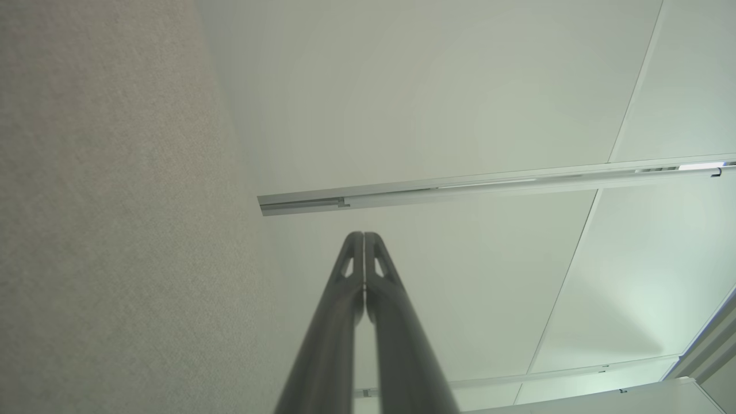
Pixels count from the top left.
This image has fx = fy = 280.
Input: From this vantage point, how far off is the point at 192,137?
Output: 27.2 centimetres
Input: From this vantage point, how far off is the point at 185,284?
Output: 23.5 centimetres
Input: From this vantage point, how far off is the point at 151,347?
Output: 19.4 centimetres
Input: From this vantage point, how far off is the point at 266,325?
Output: 40.3 centimetres
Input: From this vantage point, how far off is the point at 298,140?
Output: 58.2 centimetres
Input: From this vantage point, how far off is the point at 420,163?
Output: 62.1 centimetres
